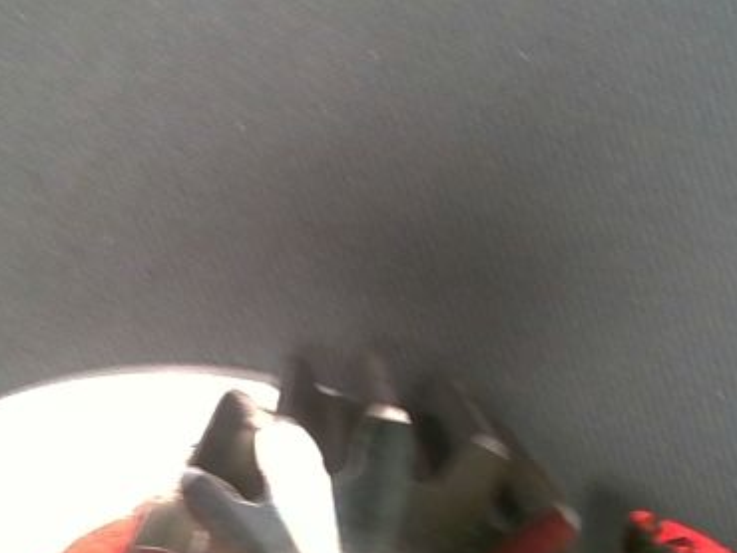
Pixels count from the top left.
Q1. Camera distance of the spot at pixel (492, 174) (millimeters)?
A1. Maybe 107 millimeters.

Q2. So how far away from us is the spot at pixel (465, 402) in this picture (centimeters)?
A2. Roughly 9.4 centimeters.

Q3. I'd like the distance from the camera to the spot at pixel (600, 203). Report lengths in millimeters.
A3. About 108 millimeters from the camera.

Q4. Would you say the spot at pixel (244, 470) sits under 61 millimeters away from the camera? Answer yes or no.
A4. no

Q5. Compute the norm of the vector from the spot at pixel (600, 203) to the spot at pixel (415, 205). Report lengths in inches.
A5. It comes to 1.0 inches.

